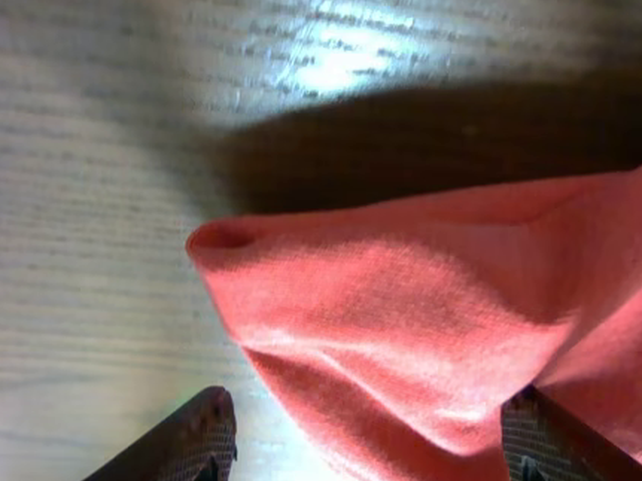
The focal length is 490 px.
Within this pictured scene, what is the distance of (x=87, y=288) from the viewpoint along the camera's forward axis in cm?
11.7

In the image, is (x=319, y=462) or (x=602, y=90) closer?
(x=602, y=90)

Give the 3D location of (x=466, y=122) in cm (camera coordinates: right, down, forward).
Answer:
(2.4, -1.9, 7.8)

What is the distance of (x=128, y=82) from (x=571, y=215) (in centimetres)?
7.4

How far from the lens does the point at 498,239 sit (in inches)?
3.11

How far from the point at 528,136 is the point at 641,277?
0.097 feet

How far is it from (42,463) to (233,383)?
120 millimetres

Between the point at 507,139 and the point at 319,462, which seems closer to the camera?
the point at 507,139

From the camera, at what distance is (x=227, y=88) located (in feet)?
0.248

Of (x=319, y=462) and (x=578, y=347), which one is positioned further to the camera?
(x=319, y=462)

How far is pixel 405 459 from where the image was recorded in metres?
0.112

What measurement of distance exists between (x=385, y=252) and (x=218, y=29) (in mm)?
41

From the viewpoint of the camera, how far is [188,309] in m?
0.123

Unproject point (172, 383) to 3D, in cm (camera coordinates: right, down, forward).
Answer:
(-4.6, 4.4, 15.5)

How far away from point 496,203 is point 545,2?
31mm

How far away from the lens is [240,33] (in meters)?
0.069

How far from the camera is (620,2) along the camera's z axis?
0.202 feet

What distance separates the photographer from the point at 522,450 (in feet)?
0.270

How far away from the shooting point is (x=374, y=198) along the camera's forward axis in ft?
0.301

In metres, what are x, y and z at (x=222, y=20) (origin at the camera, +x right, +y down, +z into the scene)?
(-0.013, -0.030, 0.068)

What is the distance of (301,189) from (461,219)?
3.0cm
